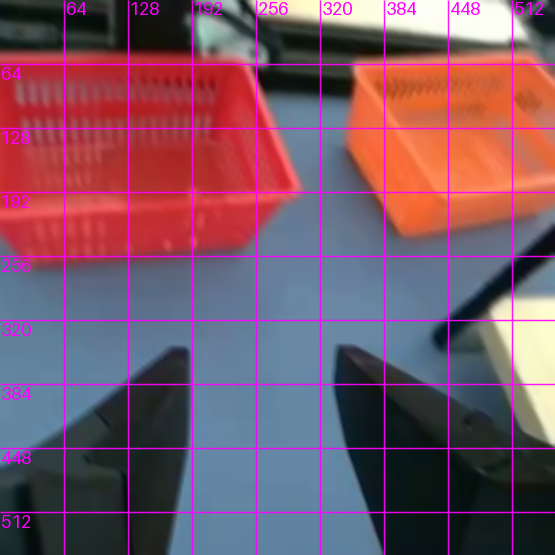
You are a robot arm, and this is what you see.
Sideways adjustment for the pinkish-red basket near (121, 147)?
Left: 6.8 centimeters
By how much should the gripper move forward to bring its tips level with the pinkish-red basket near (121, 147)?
21.9 centimeters
